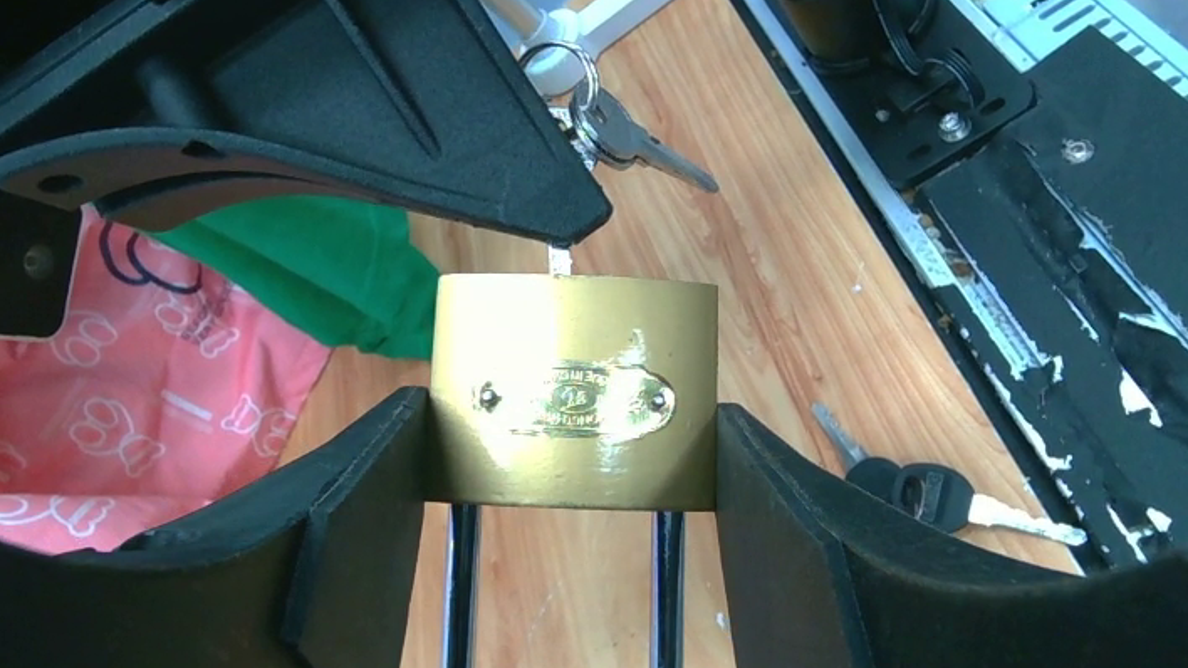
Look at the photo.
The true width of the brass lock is 5 cm.
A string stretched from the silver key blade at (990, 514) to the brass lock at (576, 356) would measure 21 cm.
